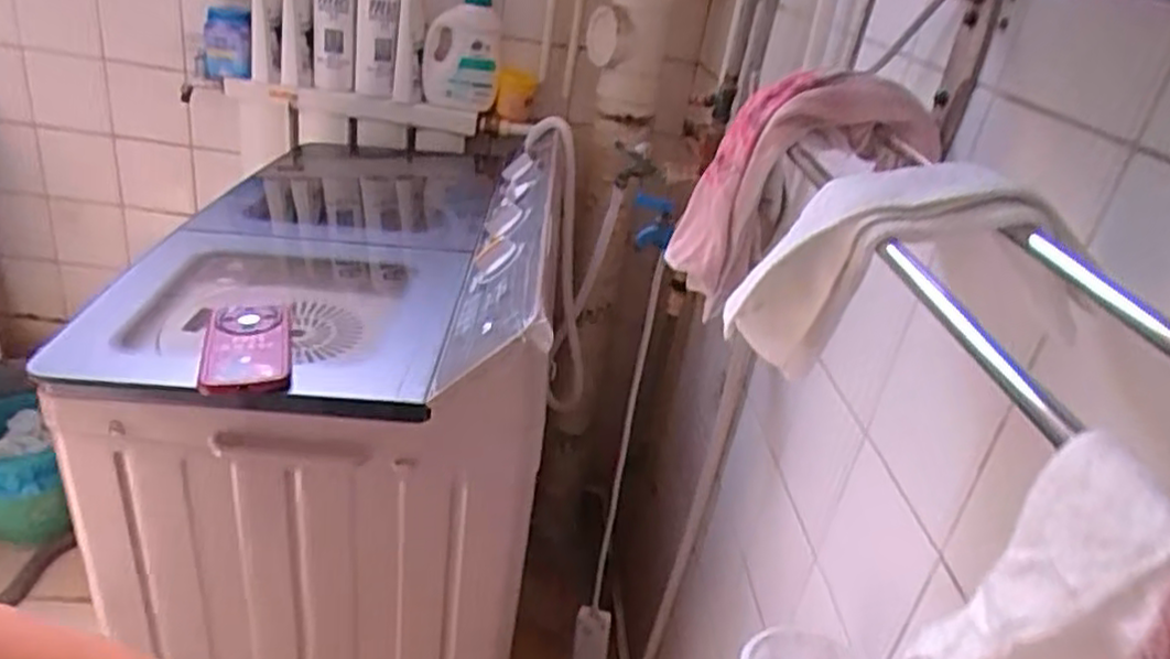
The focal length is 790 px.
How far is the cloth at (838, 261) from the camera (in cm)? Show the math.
Edges: (731, 295), (1080, 245)
Actual size parallel to the image plane ~ 19.5 cm
Size in the image = sqrt((1080 - 731)**2 + (295 - 245)**2) = 353 px
Distance = focal length * actual size / size in the image = 790 * 19.5 / 353 = 43.6 cm
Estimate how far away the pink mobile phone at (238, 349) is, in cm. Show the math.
Edges: (201, 350), (291, 350)
Actual size parallel to the image plane ~ 9.3 cm
Size in the image = 291 - 201 = 90 px
Distance = focal length * actual size / size in the image = 790 * 9.3 / 90 = 81.6 cm
